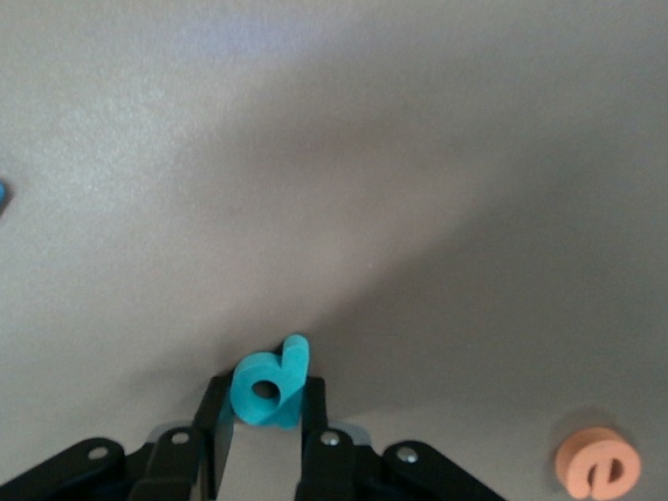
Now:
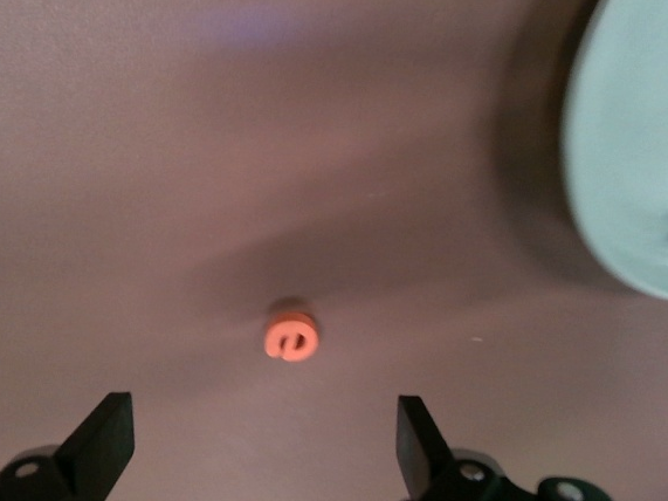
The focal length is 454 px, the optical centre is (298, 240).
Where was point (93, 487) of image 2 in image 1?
on the gripper
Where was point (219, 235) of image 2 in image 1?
[480, 344]
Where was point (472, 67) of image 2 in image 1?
out of view
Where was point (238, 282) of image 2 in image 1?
[511, 401]
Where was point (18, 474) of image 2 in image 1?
on the gripper
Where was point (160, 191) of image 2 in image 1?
[402, 303]
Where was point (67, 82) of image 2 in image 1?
[281, 198]
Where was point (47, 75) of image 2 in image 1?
[258, 195]
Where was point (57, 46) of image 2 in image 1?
[268, 159]
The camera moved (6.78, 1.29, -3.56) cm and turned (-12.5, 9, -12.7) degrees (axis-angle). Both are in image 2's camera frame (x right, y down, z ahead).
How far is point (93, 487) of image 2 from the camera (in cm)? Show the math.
Same point in image 1: it moves with the camera, so can't triangulate
Estimated depth ≈ 12.0 cm
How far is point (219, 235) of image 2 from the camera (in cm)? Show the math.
Same point in image 1: (480, 344)
Lens distortion: small
Without the rotation = (480, 344) rotated by (12.5, -9, 12.7) degrees = (383, 268)
Parallax in x = 383 - 219 = 164 px
Pixels from centre = 383 - 298 = 85 px
Depth = (focal length × move right - pixels from centre × move ahead) / parallax = (454 × 6.78 - 85 × (-3.56)) / 164 = (3078.12 - (-302.6)) / 164 = 3380.72 / 164 = 20.6 cm
